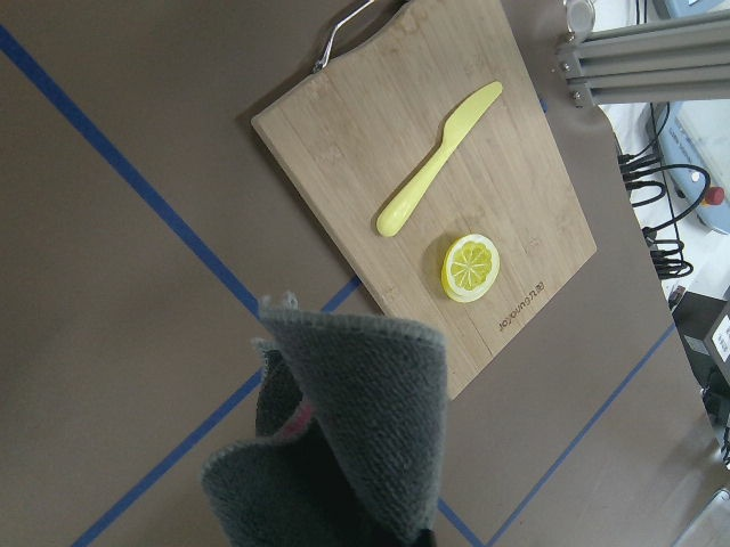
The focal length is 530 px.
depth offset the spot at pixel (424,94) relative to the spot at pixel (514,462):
-19 centimetres
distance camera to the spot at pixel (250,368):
43 centimetres
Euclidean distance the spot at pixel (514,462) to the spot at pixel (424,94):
43 centimetres
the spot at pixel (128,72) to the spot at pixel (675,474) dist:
92 centimetres
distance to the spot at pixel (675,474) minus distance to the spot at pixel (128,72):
49 centimetres
